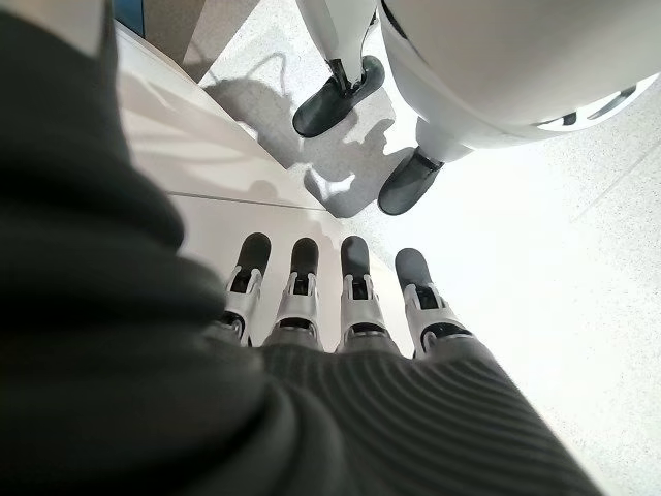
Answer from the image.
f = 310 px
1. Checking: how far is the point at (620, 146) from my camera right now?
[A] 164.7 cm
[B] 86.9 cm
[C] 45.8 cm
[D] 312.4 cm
C
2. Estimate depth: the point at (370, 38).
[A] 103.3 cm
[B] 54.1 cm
B
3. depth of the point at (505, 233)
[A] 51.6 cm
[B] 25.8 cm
A
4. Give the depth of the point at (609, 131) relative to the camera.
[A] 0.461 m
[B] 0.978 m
A
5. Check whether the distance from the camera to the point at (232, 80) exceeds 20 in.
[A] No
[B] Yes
B
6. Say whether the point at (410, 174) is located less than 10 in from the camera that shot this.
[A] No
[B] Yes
A
